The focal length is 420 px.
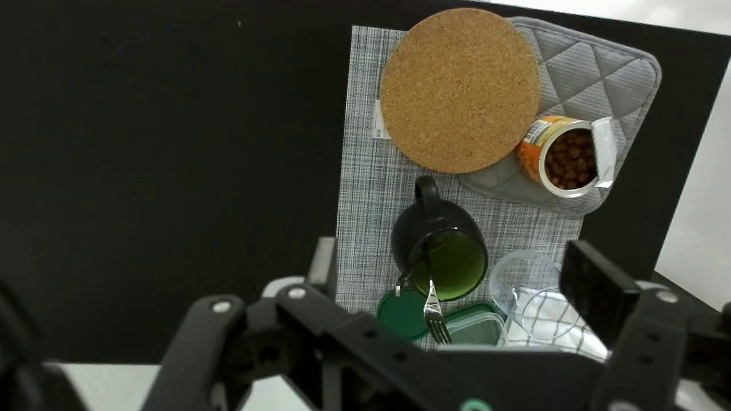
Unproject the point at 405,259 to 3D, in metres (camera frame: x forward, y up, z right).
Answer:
(0.447, -0.056, 0.041)

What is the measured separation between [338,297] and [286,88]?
0.905ft

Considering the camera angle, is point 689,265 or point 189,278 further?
point 689,265

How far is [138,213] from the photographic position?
1.649 ft

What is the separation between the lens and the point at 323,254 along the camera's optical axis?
13.9 centimetres

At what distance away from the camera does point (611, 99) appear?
0.49 meters

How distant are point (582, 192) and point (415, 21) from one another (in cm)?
26.4

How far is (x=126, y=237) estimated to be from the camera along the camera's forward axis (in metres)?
0.51

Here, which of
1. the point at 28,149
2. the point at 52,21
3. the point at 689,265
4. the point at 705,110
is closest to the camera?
the point at 52,21

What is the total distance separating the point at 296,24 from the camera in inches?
17.59

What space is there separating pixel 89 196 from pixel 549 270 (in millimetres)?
584

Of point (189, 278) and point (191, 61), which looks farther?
point (189, 278)

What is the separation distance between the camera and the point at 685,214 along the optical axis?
670 mm

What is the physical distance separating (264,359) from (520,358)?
0.217 feet

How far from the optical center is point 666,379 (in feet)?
0.26

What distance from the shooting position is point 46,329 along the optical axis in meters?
0.54

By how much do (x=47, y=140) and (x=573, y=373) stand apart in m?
0.56

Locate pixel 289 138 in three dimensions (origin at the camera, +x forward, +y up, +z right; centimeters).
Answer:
(48.7, 7.9, -9.0)

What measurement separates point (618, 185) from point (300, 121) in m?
0.41

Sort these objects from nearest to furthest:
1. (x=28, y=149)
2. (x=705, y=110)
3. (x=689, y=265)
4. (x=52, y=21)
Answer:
(x=52, y=21), (x=28, y=149), (x=705, y=110), (x=689, y=265)

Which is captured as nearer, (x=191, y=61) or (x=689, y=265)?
(x=191, y=61)

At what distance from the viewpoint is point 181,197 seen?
0.50m

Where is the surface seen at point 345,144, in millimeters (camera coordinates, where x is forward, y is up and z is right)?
(495, 74, -25)
